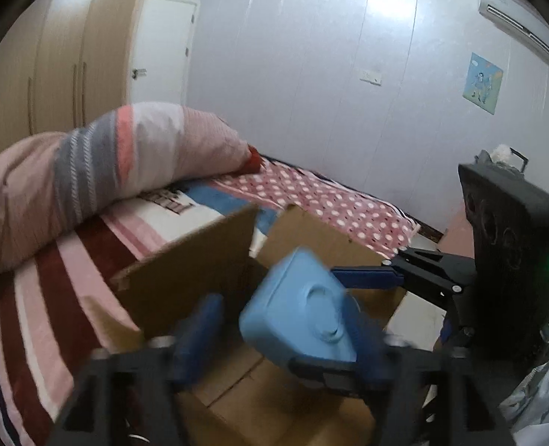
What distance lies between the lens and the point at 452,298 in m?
0.110

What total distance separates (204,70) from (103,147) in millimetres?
2495

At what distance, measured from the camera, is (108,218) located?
1.413 ft

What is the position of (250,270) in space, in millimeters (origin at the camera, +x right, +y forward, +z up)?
(-26, 239, -50)

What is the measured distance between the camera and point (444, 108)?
1.157 m

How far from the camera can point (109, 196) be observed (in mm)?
409

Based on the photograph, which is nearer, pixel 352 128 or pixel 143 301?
pixel 143 301

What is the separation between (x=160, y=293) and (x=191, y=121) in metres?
0.507

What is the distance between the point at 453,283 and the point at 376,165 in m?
1.771

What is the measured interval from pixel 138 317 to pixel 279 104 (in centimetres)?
211.8

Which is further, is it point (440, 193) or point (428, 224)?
point (428, 224)

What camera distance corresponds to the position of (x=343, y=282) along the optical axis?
169mm

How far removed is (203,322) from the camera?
8.9 centimetres

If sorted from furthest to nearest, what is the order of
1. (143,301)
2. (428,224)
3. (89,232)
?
(428,224)
(89,232)
(143,301)

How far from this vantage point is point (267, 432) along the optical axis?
0.167 metres

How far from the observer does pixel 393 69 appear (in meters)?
1.243

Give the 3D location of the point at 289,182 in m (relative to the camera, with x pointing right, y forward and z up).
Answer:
(0.043, 0.663, 0.118)

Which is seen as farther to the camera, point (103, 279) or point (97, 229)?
point (97, 229)

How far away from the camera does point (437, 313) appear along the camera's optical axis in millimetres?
988

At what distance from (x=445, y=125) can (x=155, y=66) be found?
2884 mm

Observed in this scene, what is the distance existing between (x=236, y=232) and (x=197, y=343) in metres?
0.115

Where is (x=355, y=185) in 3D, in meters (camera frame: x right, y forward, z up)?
(0.687, 1.843, 0.325)

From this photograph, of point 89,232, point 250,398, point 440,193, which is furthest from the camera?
point 440,193
